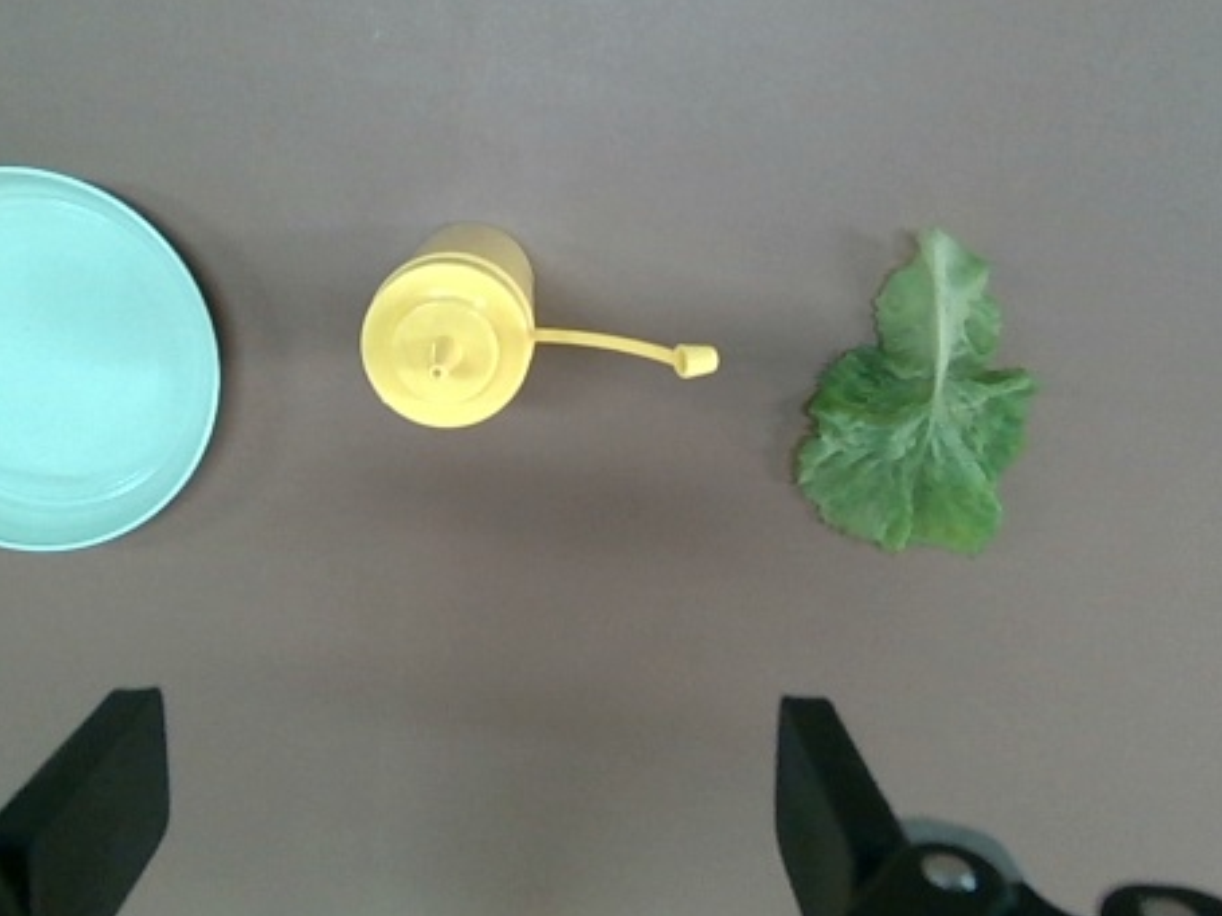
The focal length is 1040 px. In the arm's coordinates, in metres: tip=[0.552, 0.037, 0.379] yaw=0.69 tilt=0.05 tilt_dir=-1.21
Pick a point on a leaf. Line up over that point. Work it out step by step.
Leaf: at (917, 425)
Spot straight below the gripper: (536, 335)
Error right in the image ≈ 0.194 m
Error up in the image ≈ -0.045 m
Image right, in the arm's axes = (cos(yaw), sin(yaw)) = (cos(0.69), sin(0.69)) = (0.771, 0.637)
Image up, in the arm's axes = (-sin(yaw), cos(yaw)) = (-0.637, 0.771)
Move = error right × image right + error up × image up = 0.194 × (0.771, 0.637) + (-0.045) × (-0.637, 0.771) = (0.178, 0.089) m
Goal = tip + move = (0.552, 0.037) + (0.178, 0.089) = (0.730, 0.126) m
Length of the move = √(0.178² + 0.089²) = 0.199 m
Lined up before the move (within 0.02 m)? 0.199 ≥ 0.02, so no
